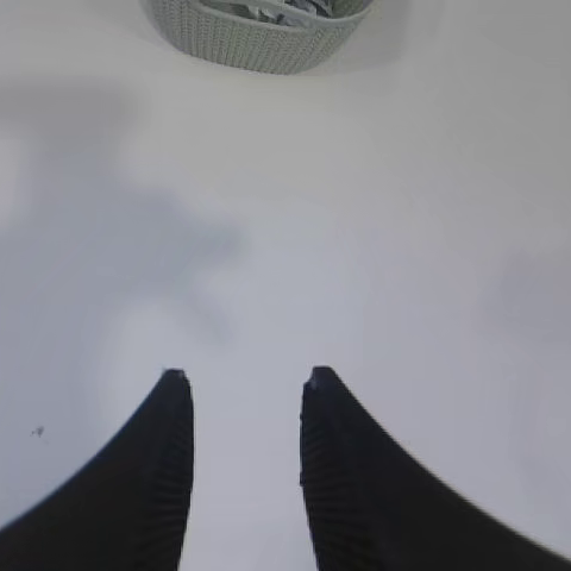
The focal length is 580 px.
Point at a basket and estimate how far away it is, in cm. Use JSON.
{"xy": [249, 29], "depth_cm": 35.7}
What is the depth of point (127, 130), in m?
0.41
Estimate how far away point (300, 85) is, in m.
0.43
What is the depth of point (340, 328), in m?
0.40
